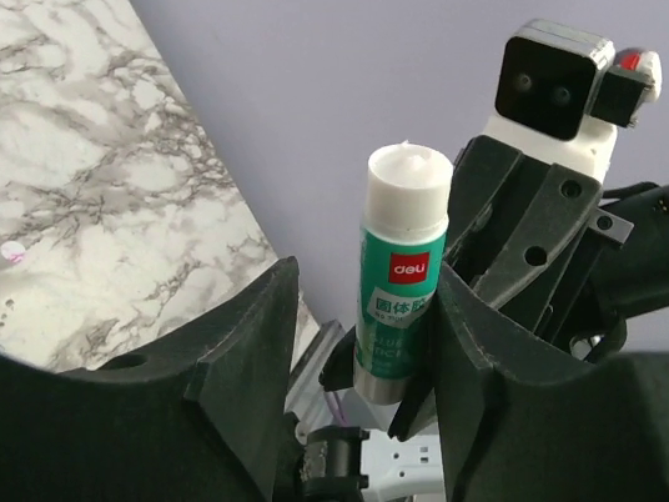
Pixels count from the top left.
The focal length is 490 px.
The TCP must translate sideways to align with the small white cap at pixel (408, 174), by 1.2 cm to the right.
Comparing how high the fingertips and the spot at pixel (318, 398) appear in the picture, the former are higher.
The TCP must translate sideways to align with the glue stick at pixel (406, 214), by 1.1 cm to the right.
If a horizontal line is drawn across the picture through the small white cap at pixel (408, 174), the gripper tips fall below it.
